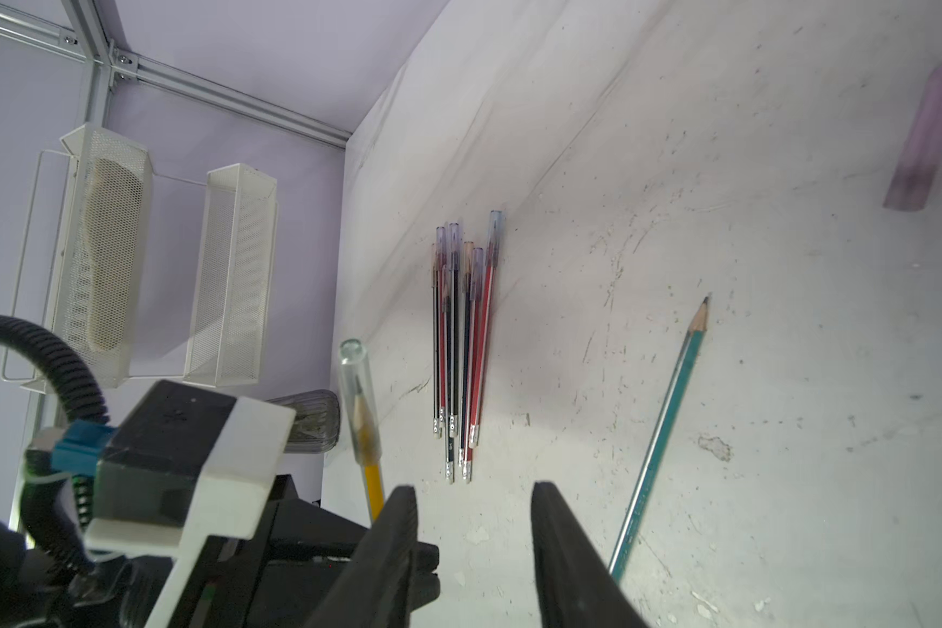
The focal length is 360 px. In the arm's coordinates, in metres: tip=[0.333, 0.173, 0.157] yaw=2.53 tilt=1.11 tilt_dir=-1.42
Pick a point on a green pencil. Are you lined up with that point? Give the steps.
Green pencil: at (693, 339)
Spot straight below the gripper: (712, 454)
Error right in the picture ≈ 0.002 m
Error up in the picture ≈ 0.051 m
Picture right, in the arm's axes = (cos(yaw), sin(yaw)) = (cos(2.53), sin(2.53)) = (-0.819, 0.574)
Picture up, in the arm's axes = (-sin(yaw), cos(yaw)) = (-0.574, -0.819)
Move = error right × picture right + error up × picture up = 0.002 × (-0.819, 0.574) + 0.051 × (-0.574, -0.819) = (-0.031, -0.041) m
Goal = tip + move = (0.333, 0.173) + (-0.031, -0.041) = (0.302, 0.132) m
Length of the move = √((-0.031)² + (-0.041)²) = 0.051 m
Lined up (within 0.02 m)? 0.051 ≥ 0.02, so no
